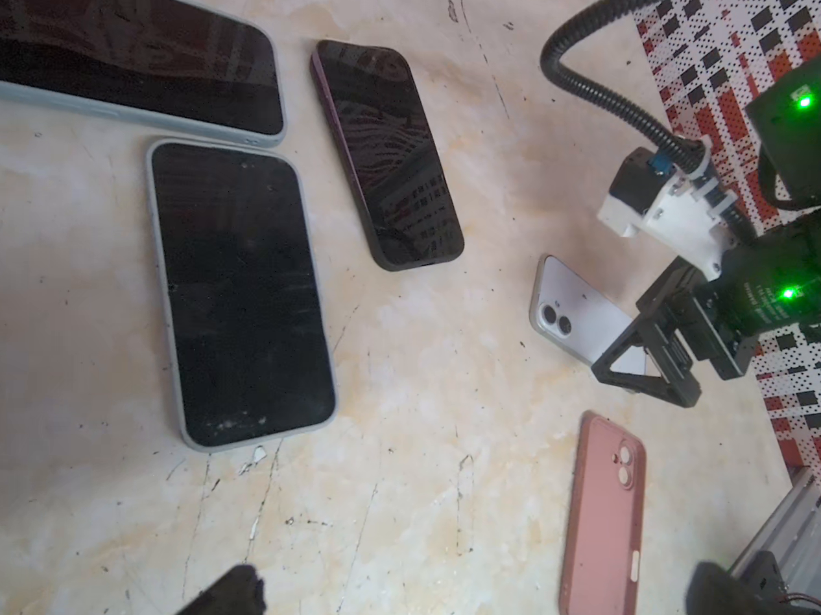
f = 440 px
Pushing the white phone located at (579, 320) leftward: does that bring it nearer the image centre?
yes

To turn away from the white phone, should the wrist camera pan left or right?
left

